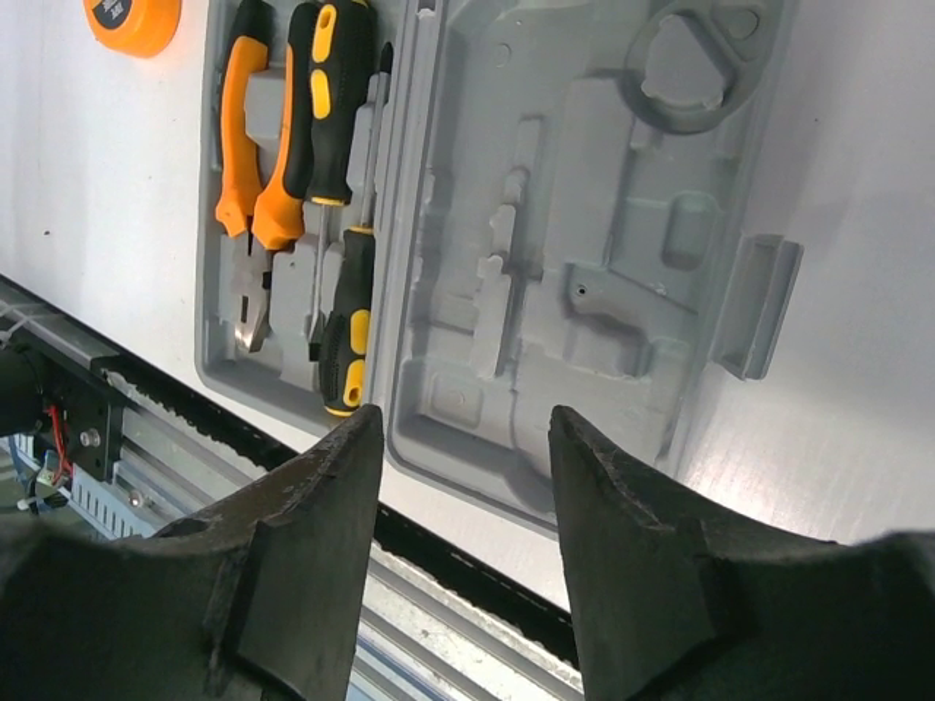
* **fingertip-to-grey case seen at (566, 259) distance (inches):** 3.2
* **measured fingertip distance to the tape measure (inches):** 11.8
